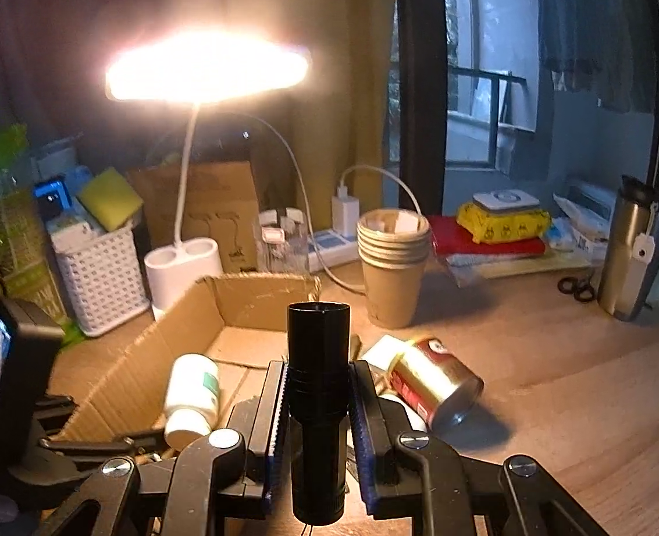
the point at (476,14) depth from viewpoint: 186.0 cm
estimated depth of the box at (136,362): 25.0 cm
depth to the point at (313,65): 43.5 cm
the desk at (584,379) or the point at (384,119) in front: the desk at (584,379)
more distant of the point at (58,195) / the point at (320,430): the point at (58,195)
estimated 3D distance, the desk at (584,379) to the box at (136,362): 41.1 cm
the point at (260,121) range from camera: 46.2 cm
